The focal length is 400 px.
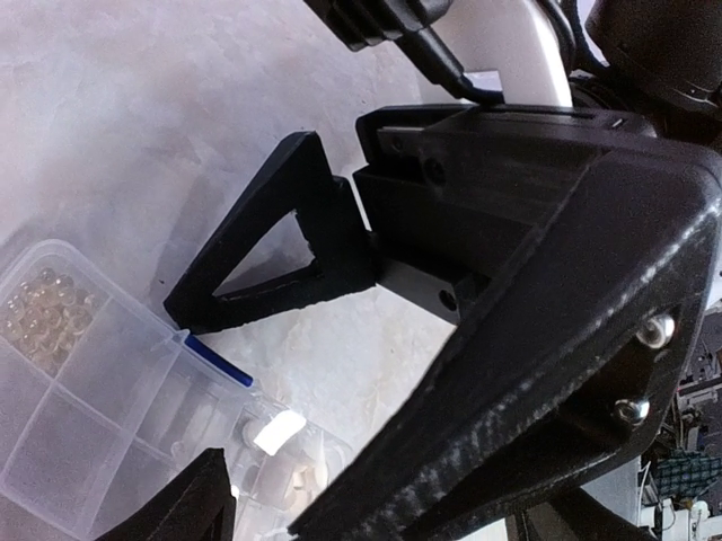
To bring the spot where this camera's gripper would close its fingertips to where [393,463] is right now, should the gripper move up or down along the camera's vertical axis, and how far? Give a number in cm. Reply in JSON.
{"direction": "up", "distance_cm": 2.8}

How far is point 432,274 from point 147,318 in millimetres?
94

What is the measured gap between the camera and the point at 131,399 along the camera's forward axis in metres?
0.105

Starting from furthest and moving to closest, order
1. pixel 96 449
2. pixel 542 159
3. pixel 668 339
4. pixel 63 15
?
pixel 63 15, pixel 96 449, pixel 542 159, pixel 668 339

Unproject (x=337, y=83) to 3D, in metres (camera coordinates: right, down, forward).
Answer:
(-0.017, -0.128, 0.251)

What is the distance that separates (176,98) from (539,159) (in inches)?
6.05

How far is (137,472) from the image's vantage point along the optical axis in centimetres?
9.7

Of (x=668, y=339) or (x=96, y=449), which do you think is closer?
(x=668, y=339)

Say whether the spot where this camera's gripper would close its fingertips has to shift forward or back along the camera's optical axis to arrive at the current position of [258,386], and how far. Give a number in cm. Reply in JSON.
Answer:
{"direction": "forward", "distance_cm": 4.6}

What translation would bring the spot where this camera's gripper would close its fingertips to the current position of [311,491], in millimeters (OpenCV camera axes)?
(-21, 35, 43)

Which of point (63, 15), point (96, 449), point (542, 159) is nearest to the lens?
point (542, 159)

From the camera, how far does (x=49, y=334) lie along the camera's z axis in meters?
0.092

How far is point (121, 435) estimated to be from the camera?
0.098 metres

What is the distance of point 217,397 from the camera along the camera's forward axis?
126 mm

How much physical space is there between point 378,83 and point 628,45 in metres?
0.226

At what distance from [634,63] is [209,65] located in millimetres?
187

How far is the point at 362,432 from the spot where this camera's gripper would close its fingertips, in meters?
0.075

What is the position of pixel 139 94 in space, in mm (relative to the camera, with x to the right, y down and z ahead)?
(-94, -75, 139)

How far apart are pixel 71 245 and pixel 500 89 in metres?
0.137

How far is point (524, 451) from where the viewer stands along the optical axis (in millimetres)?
65

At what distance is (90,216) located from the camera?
0.369 ft

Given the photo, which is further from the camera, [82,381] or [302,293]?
[302,293]

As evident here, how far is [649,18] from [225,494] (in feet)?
0.617

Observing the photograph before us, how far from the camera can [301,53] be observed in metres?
0.234

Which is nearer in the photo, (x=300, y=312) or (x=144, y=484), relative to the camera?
(x=144, y=484)

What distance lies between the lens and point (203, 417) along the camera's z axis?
120mm

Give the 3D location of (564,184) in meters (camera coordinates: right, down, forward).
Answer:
(0.038, -0.016, 0.067)
